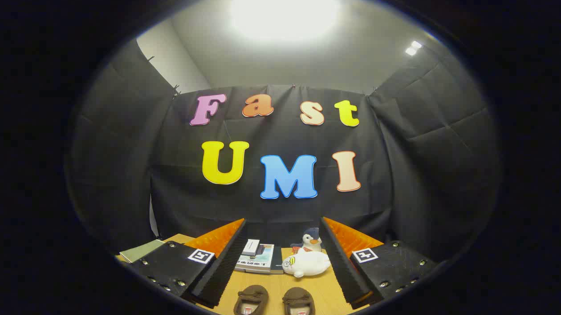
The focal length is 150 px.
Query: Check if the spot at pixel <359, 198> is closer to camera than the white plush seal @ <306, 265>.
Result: nope
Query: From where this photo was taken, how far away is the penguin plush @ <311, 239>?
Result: about 523 mm
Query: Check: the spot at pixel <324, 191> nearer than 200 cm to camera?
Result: yep
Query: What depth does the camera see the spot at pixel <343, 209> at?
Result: about 782 mm
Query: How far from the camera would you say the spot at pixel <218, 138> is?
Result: about 956 mm
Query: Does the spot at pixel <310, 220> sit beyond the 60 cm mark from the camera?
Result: yep
